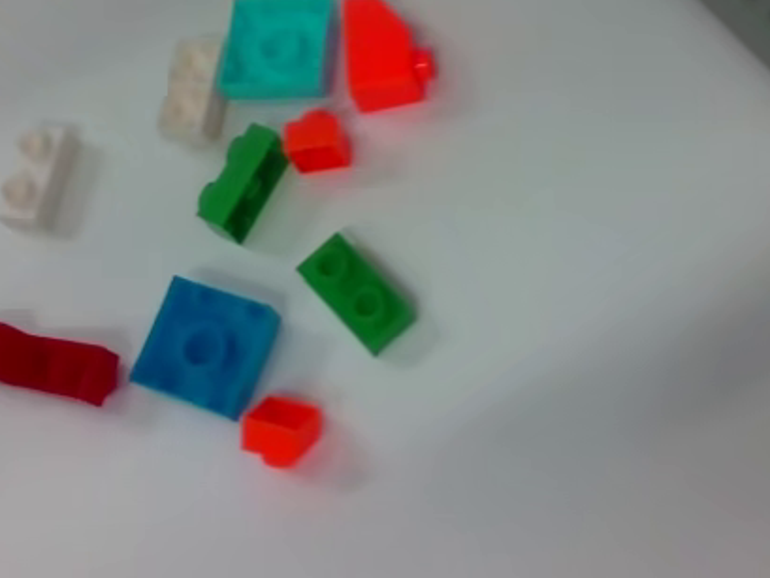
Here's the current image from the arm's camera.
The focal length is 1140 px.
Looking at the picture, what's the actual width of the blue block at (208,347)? The real-world width of the blue block at (208,347) is close to 3 cm.
